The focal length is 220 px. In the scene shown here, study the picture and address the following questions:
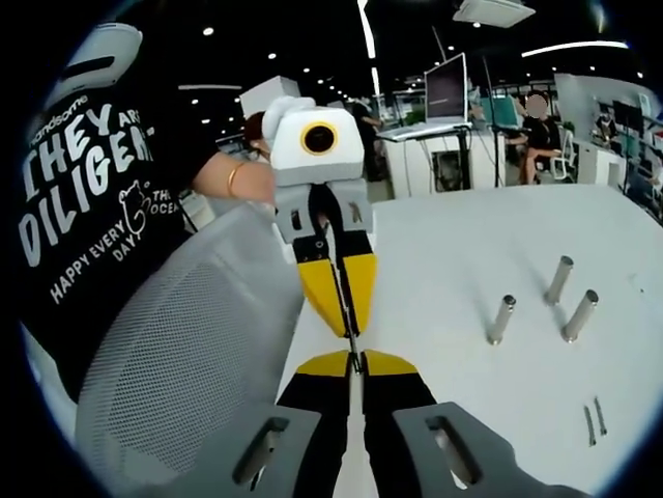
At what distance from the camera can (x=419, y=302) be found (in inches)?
10.18

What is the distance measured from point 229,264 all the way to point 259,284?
56mm

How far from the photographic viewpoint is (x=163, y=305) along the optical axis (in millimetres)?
167

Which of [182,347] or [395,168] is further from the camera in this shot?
[395,168]

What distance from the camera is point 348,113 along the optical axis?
0.139 m

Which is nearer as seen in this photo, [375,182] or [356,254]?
[356,254]

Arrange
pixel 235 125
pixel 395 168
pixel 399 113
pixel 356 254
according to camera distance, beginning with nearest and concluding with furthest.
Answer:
pixel 356 254 < pixel 395 168 < pixel 235 125 < pixel 399 113

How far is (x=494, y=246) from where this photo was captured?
30.3 centimetres

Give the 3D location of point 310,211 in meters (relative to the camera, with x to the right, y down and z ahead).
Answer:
(-0.027, -0.032, 0.165)

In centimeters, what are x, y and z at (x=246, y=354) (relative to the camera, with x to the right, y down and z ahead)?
(-12.5, 12.8, 23.4)

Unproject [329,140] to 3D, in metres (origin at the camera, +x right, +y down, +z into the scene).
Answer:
(-0.012, -0.083, 0.148)

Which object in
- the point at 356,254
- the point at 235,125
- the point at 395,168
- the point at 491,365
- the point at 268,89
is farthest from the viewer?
the point at 235,125

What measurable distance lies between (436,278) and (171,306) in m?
0.333

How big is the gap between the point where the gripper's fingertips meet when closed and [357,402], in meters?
0.089

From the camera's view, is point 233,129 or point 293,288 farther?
point 233,129

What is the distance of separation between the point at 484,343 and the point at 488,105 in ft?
6.014

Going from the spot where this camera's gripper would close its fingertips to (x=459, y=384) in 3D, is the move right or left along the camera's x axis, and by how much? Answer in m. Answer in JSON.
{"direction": "right", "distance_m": 0.102}

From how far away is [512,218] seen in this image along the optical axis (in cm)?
35.4

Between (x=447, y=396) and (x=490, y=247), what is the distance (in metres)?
0.253

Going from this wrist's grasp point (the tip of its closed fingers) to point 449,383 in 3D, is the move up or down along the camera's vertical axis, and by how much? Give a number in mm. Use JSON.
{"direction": "down", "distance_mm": 60}

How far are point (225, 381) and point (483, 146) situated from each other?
217.7cm

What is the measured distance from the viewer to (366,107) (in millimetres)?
2987

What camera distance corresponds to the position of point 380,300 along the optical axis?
27.9 cm

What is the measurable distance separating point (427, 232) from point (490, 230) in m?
0.125

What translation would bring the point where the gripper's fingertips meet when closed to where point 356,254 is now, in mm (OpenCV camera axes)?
(3, -61, 12)

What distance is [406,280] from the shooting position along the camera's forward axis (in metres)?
0.298

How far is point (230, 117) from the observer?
3037 mm
